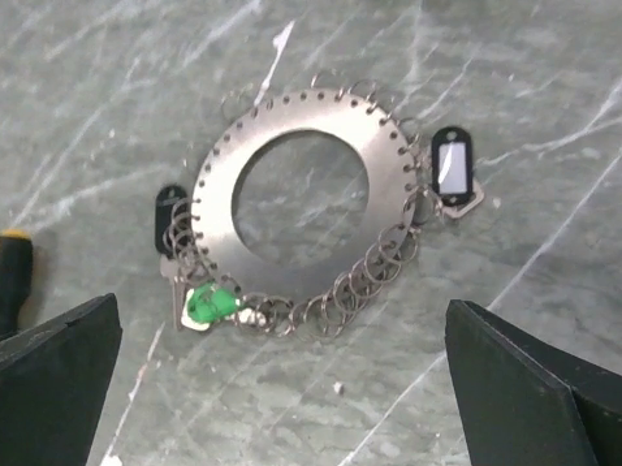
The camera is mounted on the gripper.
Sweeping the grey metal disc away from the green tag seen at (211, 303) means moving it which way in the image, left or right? Right
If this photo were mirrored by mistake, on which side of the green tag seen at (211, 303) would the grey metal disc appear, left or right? Left
